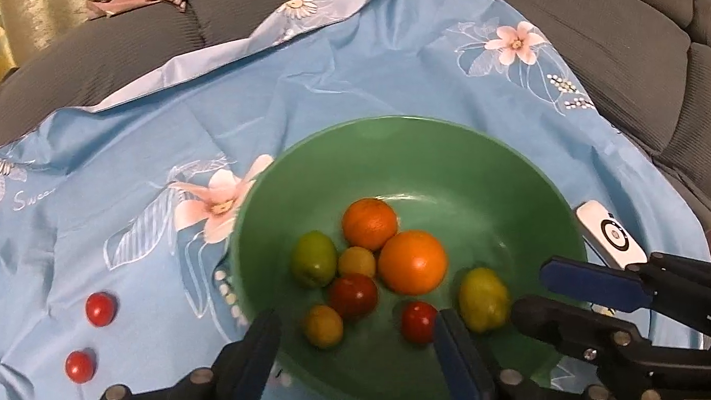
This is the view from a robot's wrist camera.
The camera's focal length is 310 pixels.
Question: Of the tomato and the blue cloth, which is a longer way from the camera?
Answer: the blue cloth

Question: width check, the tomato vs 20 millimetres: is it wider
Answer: yes

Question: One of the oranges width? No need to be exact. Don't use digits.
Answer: forty-six millimetres

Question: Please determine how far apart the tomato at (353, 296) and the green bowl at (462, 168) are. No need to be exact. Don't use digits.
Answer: one hundred thirty-one millimetres

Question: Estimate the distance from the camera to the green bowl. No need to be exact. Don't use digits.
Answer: two hundred thirty-five millimetres

